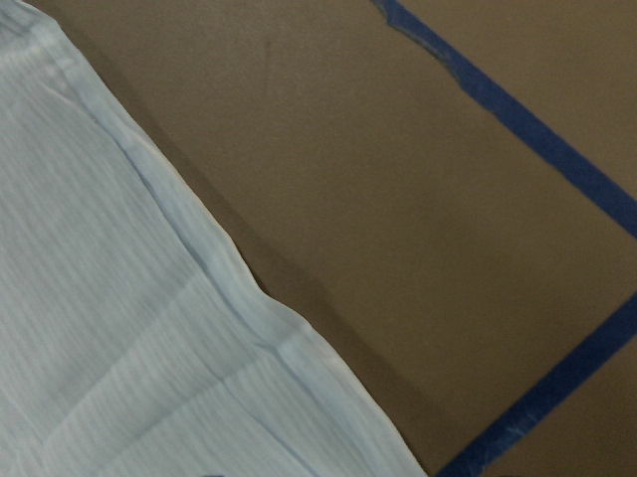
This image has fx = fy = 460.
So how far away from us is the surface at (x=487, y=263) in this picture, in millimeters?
Approximately 172 mm.

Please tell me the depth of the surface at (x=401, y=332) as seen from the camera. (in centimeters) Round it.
Close to 18 cm.

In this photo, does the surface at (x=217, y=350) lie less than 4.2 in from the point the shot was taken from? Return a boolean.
False

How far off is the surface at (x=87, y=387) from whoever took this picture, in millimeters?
That's 201 mm.

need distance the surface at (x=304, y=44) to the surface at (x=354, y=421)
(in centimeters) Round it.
15 cm

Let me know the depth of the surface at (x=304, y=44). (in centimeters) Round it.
It's roughly 20 cm from the lens.

